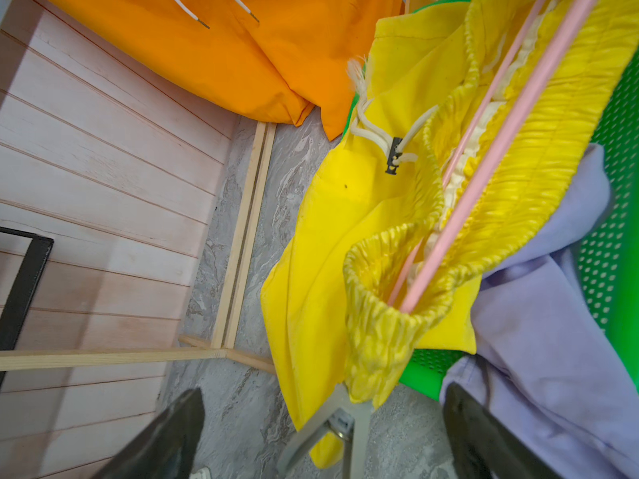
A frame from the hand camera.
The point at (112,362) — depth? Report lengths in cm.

30.9 centimeters, roughly.

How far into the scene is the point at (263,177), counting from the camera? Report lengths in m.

Roughly 0.517 meters.

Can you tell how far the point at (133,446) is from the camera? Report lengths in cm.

Roughly 6.8 centimeters from the viewpoint.

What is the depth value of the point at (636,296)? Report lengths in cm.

Estimated at 16.8 centimeters.

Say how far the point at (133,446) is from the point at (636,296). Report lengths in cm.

They're about 27.0 centimeters apart.

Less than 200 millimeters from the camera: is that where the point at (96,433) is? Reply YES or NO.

NO

